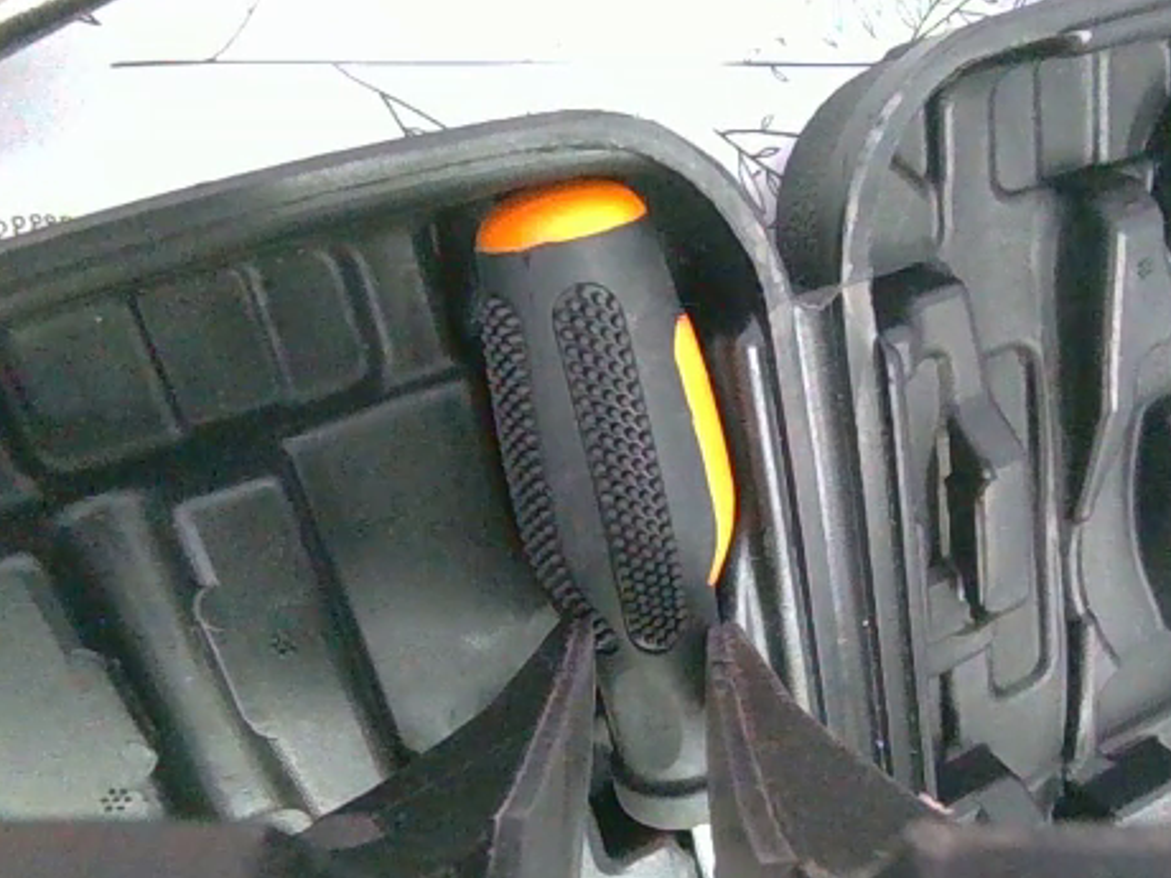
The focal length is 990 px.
Query: Can you estimate how wide the orange-and-black screwdriver seen at column 594, row 360 actually is?
Result: 3.0 centimetres.
Query: How far away does the orange-and-black screwdriver seen at column 594, row 360 sit from the point where this was shot?
Result: 12.3 centimetres.
